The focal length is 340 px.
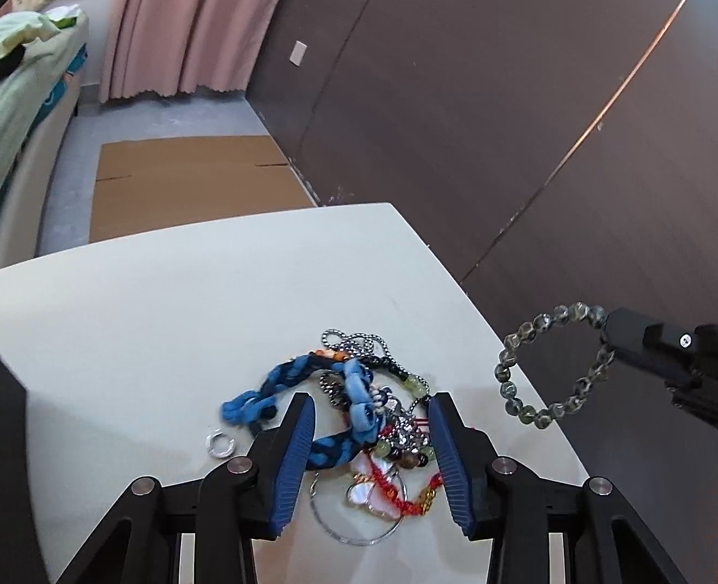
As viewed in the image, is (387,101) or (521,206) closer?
(521,206)

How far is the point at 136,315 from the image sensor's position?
0.152 metres

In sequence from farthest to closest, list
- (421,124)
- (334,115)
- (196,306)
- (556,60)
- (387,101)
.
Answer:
1. (334,115)
2. (387,101)
3. (421,124)
4. (556,60)
5. (196,306)

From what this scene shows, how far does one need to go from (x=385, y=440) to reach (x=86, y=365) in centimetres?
15.9

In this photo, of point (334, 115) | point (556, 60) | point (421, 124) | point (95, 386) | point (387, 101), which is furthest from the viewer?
point (334, 115)

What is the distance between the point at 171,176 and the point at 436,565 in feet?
3.630

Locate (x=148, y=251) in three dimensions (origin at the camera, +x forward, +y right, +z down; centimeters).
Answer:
(18.0, -13.2, -2.7)

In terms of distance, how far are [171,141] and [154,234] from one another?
1.106 metres

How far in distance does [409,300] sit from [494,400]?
9.4 centimetres

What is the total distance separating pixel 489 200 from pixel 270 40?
4.256 ft

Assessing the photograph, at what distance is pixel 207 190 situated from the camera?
2.974 ft

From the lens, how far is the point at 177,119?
1.105 meters

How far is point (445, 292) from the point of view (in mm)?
263

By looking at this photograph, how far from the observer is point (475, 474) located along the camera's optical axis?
0.068m

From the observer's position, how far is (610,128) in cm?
38.4

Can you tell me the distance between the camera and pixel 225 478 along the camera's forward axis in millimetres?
70

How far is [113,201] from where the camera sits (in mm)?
737

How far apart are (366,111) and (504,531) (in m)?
0.933

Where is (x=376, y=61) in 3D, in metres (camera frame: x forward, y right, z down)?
(0.747, 0.041, -0.621)

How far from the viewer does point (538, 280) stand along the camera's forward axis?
545mm

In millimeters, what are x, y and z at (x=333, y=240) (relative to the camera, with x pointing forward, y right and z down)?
(252, -19, -39)

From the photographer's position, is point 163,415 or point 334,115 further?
point 334,115

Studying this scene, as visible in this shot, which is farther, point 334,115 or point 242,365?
point 334,115
